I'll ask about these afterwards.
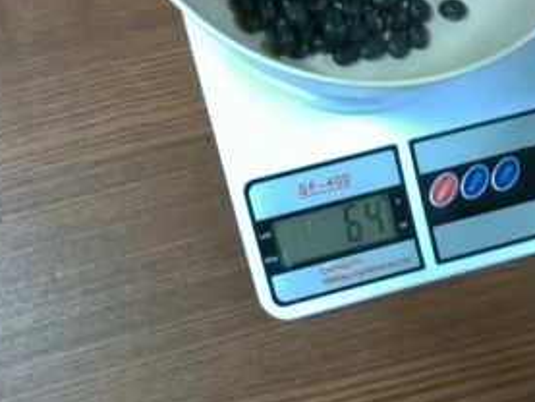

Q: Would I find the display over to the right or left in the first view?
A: Right.
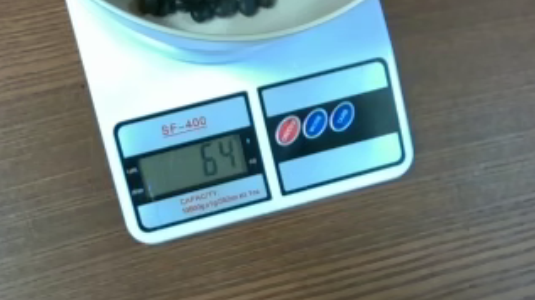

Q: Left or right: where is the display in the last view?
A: Left.
